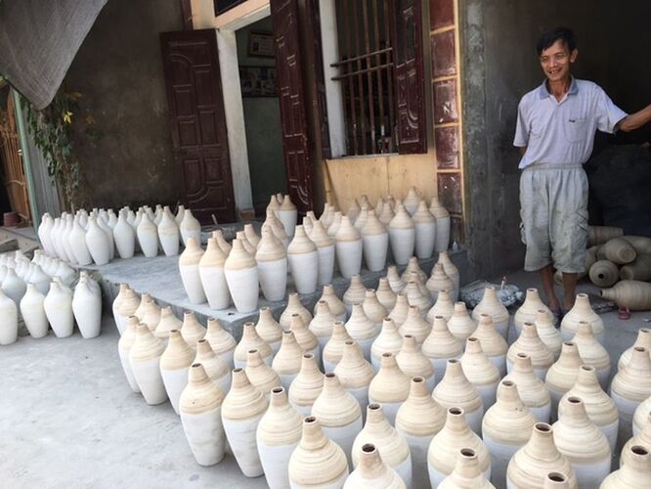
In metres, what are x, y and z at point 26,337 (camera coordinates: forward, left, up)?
(3.70, 2.06, -0.65)

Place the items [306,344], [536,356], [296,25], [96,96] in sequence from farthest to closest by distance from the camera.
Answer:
[96,96], [296,25], [306,344], [536,356]

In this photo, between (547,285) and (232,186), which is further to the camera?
(232,186)

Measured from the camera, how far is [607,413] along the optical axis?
1.56 meters

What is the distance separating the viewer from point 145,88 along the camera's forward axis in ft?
20.7

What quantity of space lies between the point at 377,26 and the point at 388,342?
9.32 ft

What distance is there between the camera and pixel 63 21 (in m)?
3.80

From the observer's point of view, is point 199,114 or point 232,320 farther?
point 199,114

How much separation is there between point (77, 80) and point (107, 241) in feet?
8.62

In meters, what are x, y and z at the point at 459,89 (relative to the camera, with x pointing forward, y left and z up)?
(3.45, -0.87, 1.00)

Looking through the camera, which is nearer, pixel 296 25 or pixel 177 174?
pixel 296 25

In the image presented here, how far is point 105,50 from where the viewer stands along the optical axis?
6.05 metres

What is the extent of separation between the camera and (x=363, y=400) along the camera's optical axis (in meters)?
1.93

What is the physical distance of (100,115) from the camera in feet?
20.1

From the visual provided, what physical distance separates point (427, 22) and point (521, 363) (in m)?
2.66

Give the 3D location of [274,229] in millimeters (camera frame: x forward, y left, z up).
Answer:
(3424, 328, 97)

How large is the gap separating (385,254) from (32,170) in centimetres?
563

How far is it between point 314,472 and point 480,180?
2.68 metres

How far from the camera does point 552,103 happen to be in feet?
9.12

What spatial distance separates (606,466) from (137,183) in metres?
5.96

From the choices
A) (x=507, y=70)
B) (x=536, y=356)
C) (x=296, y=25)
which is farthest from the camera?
(x=296, y=25)

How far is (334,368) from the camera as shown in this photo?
2137 millimetres

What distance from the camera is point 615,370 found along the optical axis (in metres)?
2.51
